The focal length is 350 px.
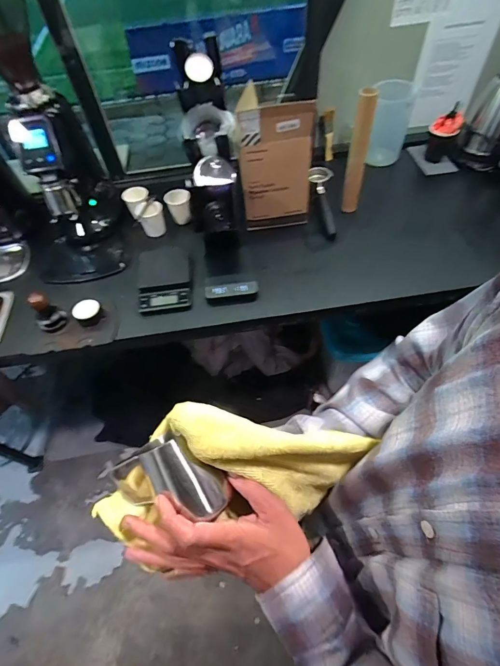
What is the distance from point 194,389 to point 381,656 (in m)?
1.390

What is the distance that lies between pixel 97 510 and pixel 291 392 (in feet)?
4.375

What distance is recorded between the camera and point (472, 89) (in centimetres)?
120.4

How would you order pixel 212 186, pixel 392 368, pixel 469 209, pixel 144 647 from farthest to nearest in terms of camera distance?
pixel 144 647 → pixel 469 209 → pixel 212 186 → pixel 392 368

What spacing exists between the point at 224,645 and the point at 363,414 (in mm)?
1310

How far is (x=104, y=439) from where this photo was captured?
162.9cm

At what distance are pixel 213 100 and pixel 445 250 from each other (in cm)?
78.9

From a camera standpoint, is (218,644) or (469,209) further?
(218,644)

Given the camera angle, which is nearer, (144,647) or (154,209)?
(154,209)

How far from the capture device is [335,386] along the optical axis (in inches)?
67.88

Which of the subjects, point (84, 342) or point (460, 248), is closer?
point (84, 342)

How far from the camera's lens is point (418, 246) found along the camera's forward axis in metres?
1.090

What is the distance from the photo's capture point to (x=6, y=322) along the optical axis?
905 millimetres

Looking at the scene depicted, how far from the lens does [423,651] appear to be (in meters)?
0.236

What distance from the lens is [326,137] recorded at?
1154 mm

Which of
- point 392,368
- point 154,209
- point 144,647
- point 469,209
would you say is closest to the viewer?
point 392,368

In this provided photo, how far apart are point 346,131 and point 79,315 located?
112.0 centimetres

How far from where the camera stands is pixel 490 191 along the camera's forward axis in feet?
3.539

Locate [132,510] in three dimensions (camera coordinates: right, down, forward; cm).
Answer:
(-12.5, 19.0, 37.8)

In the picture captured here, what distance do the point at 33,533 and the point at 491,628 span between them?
1755 millimetres

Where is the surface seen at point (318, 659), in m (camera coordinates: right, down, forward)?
(0.060, 0.285, 0.308)

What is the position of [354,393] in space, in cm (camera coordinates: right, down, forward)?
(12.9, 7.5, 43.9)

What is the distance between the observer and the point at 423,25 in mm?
1011
